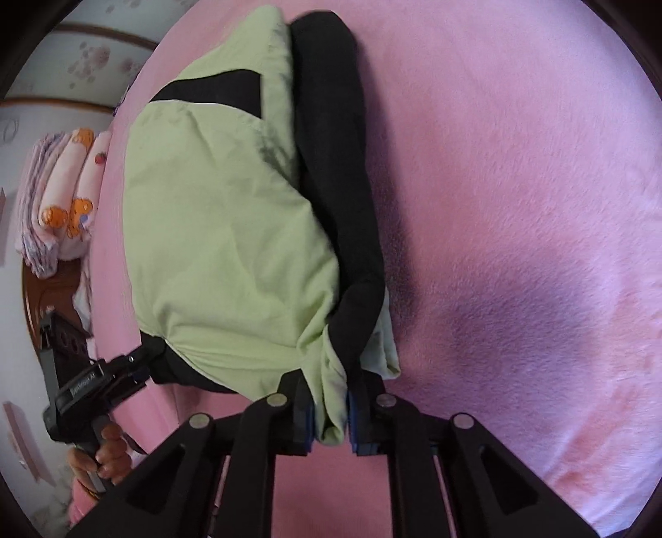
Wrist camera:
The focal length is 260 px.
Query: Tell me the distance between point (533, 279) and point (302, 392). Report lengths in inches. Number only.
Result: 4.1
Query: Distance of point (533, 279) from the lens in inches? Number only.
Result: 3.3
Query: distance point (404, 203) and point (226, 113)
Report lengths in inches. Number only.
Result: 5.4
Query: How far does point (302, 392) lie from the point of view of this shot in inches? Number only.
Result: 3.2
Query: Please compare point (215, 343) and point (404, 203) and say which is nearer to the camera.
Result: point (404, 203)
